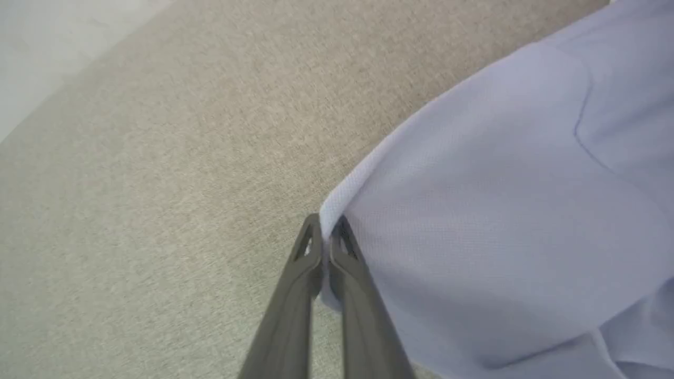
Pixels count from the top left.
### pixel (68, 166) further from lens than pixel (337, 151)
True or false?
True

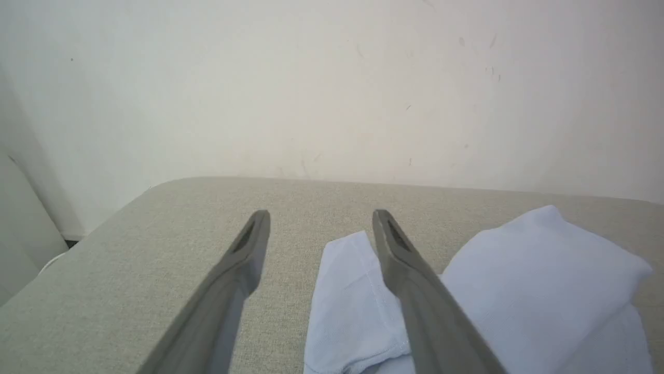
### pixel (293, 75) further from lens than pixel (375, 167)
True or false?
False

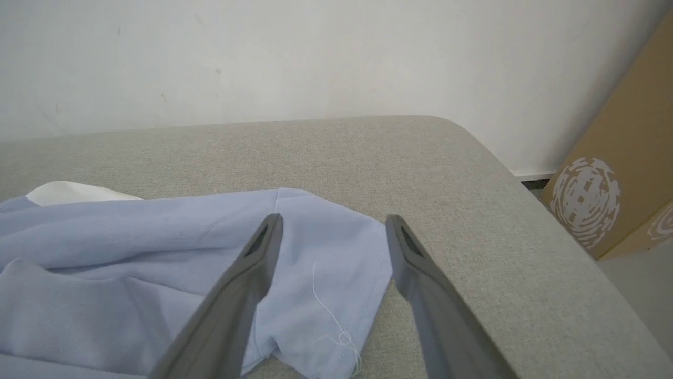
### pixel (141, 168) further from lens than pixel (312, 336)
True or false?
True

